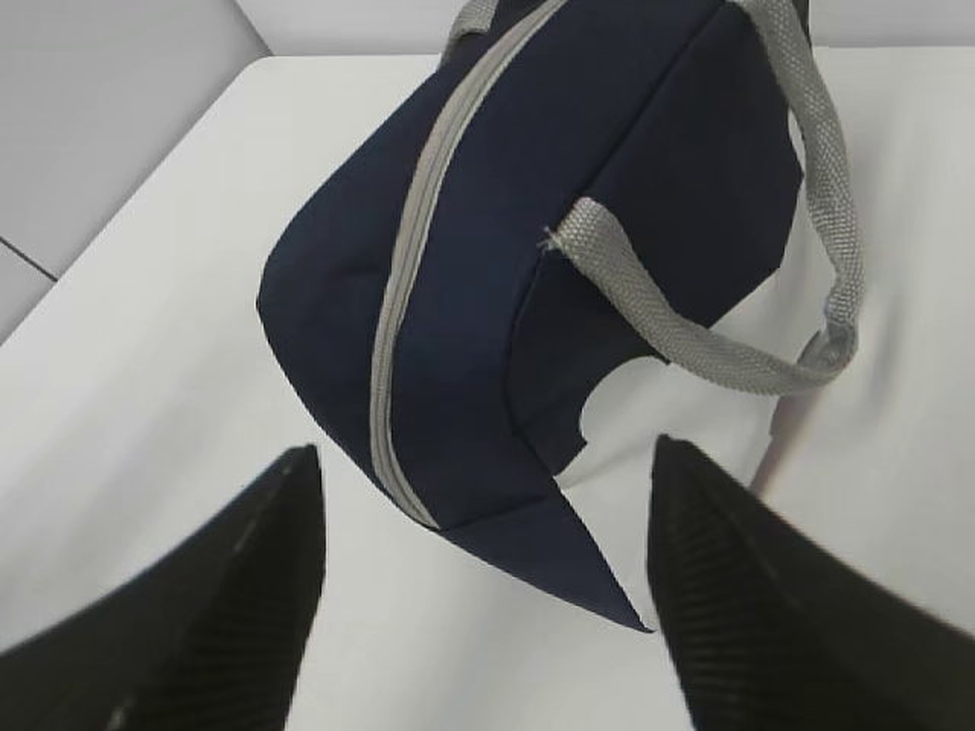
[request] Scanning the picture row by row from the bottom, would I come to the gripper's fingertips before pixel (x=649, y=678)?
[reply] No.
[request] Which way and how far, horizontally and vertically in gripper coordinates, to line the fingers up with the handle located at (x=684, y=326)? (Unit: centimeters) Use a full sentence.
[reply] To line the gripper up with the handle located at (x=684, y=326) in its own frame, it should move 7 centimeters right and 2 centimeters down.
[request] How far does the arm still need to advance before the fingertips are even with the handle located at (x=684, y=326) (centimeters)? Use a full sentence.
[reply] The axial distance from the jaws to the handle located at (x=684, y=326) is 12 centimeters.
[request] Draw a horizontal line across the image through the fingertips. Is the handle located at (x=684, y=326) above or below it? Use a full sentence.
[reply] In the image, the handle located at (x=684, y=326) is above the fingertips.
